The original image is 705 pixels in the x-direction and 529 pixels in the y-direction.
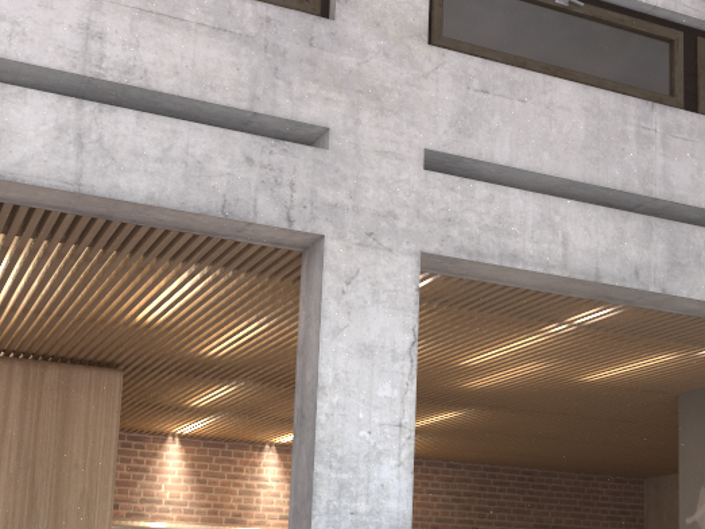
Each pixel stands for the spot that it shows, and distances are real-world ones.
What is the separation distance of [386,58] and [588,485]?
10.3 m

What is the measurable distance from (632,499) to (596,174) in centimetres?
990

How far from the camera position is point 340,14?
6268 millimetres

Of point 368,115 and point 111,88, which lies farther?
point 368,115

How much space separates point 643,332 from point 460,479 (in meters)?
7.42

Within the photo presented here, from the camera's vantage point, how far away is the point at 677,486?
14985mm

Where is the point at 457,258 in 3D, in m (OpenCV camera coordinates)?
(0.55, -0.03, 6.20)

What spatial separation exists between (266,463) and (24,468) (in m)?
5.12

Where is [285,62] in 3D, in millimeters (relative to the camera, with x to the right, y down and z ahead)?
(-328, -988, 6079)

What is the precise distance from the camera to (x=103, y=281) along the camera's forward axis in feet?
23.0

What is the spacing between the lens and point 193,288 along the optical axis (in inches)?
277

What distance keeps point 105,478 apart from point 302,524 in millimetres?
3827

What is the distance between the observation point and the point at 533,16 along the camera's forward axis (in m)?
6.88

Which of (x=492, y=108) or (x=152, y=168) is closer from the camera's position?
(x=152, y=168)

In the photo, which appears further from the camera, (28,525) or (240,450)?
(240,450)

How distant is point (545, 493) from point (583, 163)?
30.2 feet

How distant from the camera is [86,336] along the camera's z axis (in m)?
8.48

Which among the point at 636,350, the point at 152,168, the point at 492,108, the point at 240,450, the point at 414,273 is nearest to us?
the point at 152,168

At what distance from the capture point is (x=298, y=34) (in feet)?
20.2

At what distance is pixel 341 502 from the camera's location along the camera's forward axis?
18.4 feet

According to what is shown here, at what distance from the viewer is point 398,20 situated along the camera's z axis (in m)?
6.40

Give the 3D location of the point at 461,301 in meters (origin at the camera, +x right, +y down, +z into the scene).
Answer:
(0.65, 0.22, 7.07)

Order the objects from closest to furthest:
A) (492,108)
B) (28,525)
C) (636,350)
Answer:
1. (492,108)
2. (636,350)
3. (28,525)
